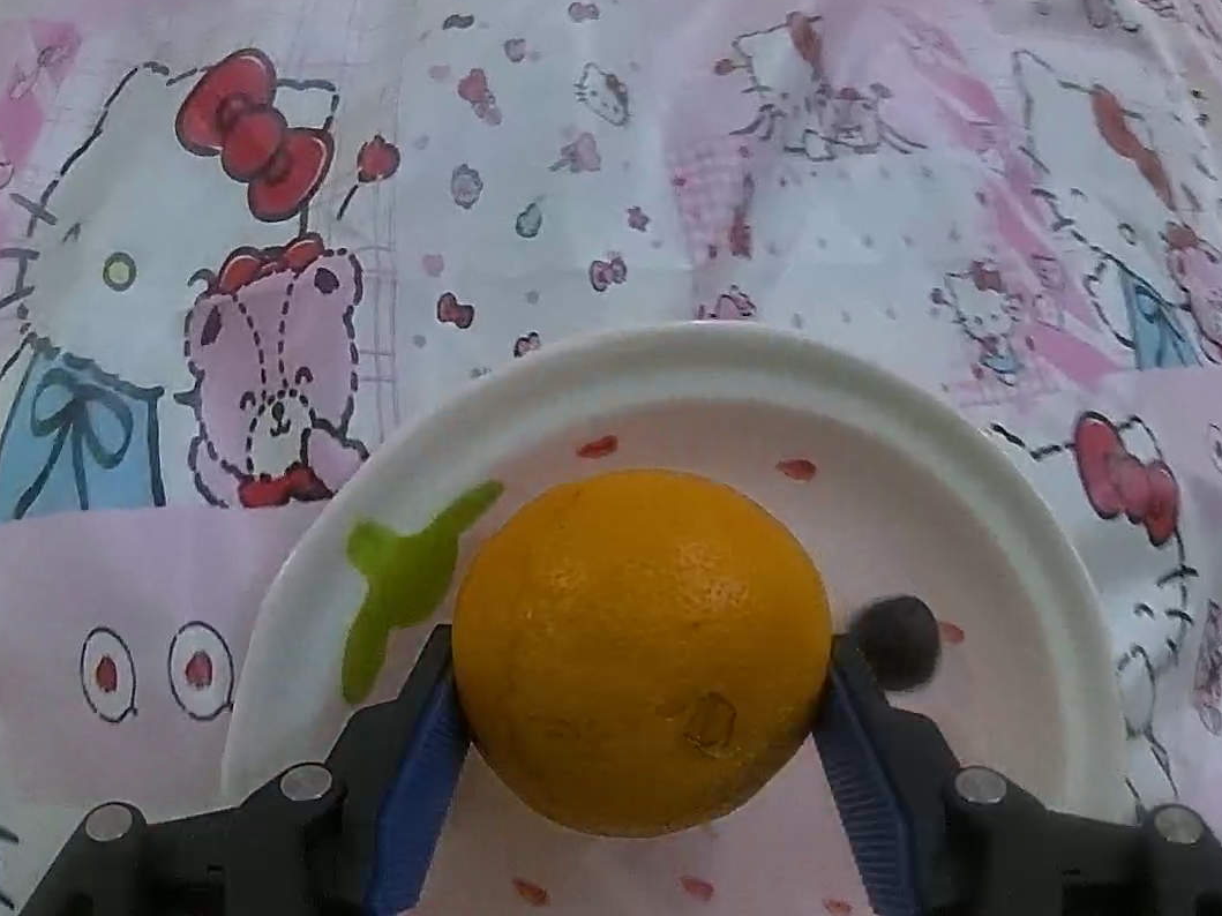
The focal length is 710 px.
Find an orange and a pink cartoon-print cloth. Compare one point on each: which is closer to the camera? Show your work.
Orange: pixel (639, 629), depth ≈ 9.0 cm
Pink cartoon-print cloth: pixel (190, 103), depth ≈ 14.2 cm
Comparison: 9.0 < 14.2
Answer: orange
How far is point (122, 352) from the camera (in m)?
0.124
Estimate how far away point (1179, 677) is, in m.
0.175
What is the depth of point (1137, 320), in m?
0.199
